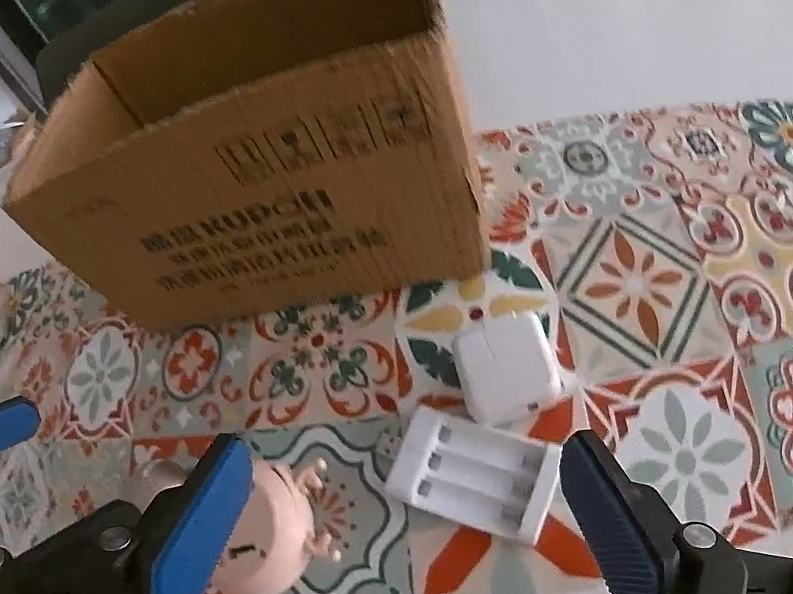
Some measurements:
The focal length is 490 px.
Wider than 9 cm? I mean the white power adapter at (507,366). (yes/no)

no

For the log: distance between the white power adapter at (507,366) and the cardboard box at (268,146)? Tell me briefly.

Close to 13.7 cm.

